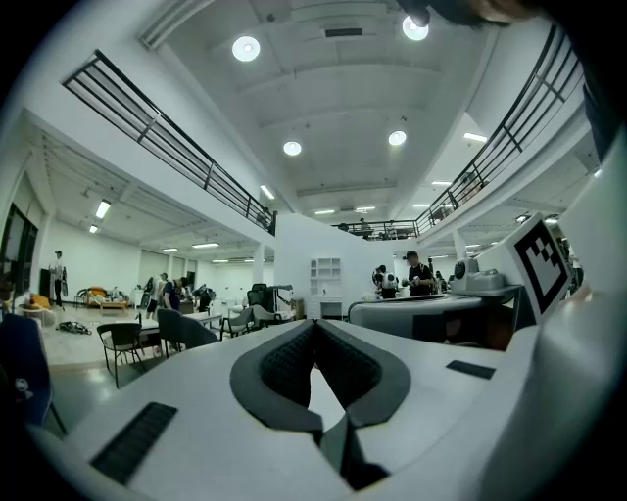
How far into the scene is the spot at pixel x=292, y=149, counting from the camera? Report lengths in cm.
468.5cm
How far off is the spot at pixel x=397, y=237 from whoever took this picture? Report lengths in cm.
704.1cm
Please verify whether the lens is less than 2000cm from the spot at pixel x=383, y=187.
Yes
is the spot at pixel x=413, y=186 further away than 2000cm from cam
No
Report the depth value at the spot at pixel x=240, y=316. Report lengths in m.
2.220m
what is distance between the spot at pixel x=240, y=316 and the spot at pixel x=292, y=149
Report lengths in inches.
206.0in
